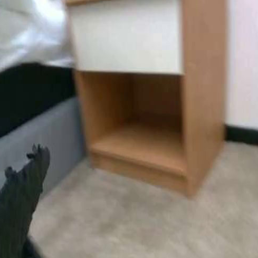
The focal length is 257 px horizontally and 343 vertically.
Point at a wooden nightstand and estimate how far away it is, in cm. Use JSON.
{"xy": [147, 86], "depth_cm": 107.7}
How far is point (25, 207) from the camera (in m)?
0.100
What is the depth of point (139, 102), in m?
1.123
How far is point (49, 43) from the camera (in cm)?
77.0
